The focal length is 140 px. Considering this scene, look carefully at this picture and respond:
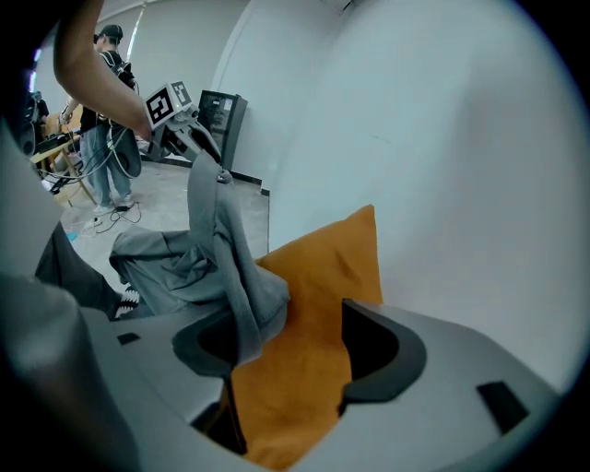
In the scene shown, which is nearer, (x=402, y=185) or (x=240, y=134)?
(x=402, y=185)

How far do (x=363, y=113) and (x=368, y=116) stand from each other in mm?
36

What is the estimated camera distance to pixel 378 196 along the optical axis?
0.253m

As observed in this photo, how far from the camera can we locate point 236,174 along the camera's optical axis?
1.872 m

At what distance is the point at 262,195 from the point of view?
1810 mm

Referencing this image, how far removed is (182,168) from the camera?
1.653 meters

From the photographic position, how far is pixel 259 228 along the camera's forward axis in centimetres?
140.8

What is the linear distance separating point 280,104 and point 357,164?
5.433ft

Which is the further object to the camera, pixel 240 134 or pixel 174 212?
pixel 240 134

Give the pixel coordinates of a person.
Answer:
(102, 111)

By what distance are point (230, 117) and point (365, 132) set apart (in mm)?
1414

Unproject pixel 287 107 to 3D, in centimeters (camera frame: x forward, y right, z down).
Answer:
(129.2, -9.8, -148.0)

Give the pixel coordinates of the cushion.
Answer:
(324, 266)

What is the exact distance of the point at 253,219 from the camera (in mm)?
1464

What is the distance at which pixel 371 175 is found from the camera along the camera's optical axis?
27.9 cm

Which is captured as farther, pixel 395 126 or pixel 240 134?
pixel 240 134

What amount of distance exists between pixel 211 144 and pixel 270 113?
1626 mm

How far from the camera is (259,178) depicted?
195.1 centimetres

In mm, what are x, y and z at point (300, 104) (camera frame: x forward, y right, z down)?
(1241, 63, -1471)

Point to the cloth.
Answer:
(221,249)
